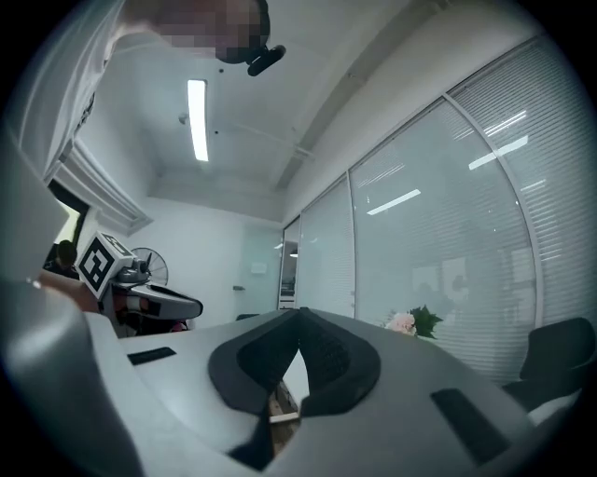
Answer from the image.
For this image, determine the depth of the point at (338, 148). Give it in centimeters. 157.6 cm
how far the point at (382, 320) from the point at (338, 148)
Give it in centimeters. 185.5 cm
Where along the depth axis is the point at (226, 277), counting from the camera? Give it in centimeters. 236.1 cm
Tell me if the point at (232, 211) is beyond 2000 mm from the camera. yes
